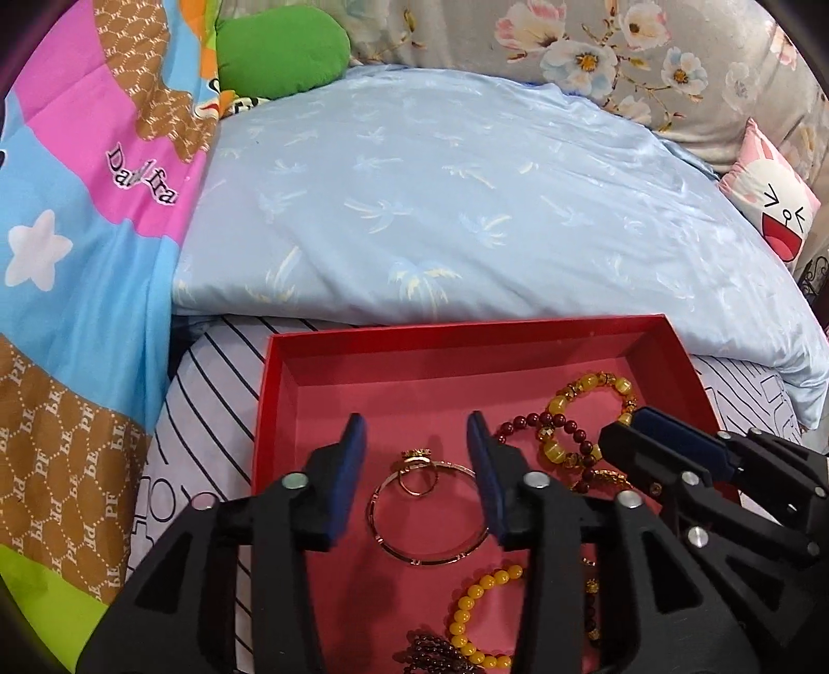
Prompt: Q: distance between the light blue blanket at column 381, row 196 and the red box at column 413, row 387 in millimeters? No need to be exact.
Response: I get 147mm.

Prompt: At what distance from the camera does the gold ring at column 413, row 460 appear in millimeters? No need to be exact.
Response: It's about 152mm away.

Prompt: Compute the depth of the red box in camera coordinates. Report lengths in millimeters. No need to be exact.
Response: Somewhere near 178mm.

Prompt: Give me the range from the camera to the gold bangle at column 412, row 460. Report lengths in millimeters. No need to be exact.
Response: Around 152mm.

